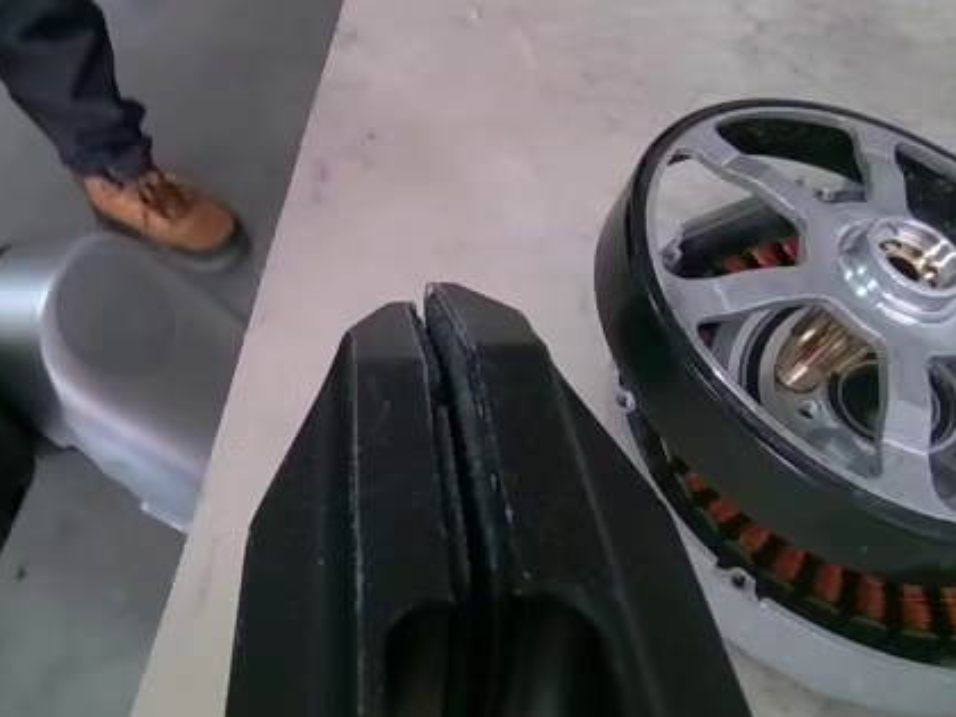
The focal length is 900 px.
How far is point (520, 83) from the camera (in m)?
0.250
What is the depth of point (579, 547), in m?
0.061
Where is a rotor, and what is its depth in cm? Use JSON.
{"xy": [870, 290], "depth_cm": 13.4}
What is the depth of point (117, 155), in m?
1.051
